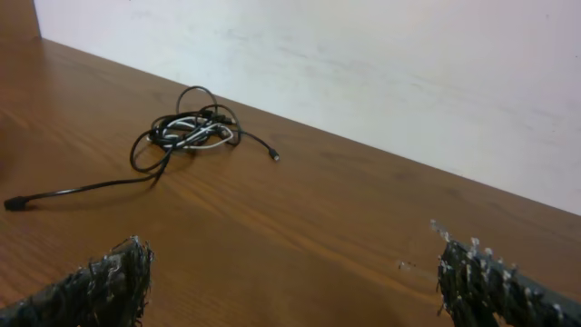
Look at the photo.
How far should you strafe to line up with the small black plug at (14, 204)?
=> left by 291 mm
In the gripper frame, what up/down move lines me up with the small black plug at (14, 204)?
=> down by 99 mm
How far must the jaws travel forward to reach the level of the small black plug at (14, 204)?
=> 189 mm
